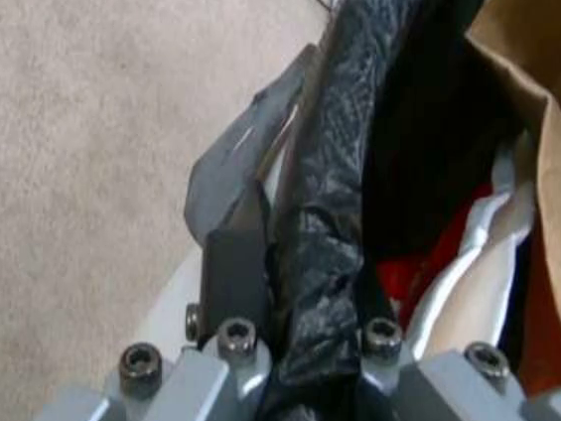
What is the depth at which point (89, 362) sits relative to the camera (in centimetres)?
49.8

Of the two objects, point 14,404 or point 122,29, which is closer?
point 14,404

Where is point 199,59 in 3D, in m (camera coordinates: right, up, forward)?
(-0.140, 0.194, 0.818)

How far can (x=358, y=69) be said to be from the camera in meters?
0.098

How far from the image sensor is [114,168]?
1.997ft

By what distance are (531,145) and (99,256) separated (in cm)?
49.0

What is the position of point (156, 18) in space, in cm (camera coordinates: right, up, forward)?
(-20.2, 23.4, 77.0)

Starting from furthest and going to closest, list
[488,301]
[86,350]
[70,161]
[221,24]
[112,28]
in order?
[221,24]
[112,28]
[70,161]
[86,350]
[488,301]

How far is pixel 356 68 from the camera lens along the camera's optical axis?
98 millimetres

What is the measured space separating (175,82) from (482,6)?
2.130 feet

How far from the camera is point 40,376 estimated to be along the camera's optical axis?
454mm

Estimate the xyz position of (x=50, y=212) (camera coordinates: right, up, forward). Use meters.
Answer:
(-0.258, -0.002, 0.518)

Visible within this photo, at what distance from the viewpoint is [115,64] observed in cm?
66.8

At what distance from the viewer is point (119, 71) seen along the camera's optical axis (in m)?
0.668

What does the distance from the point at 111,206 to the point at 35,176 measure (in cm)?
9.6

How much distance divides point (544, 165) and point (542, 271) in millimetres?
24

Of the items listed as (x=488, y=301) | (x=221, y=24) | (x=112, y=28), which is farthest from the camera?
(x=221, y=24)

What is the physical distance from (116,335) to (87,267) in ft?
0.219

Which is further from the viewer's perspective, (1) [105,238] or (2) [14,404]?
(1) [105,238]

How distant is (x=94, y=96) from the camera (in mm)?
621

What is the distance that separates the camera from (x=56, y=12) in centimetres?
61.6

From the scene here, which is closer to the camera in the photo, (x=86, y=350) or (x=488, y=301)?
(x=488, y=301)
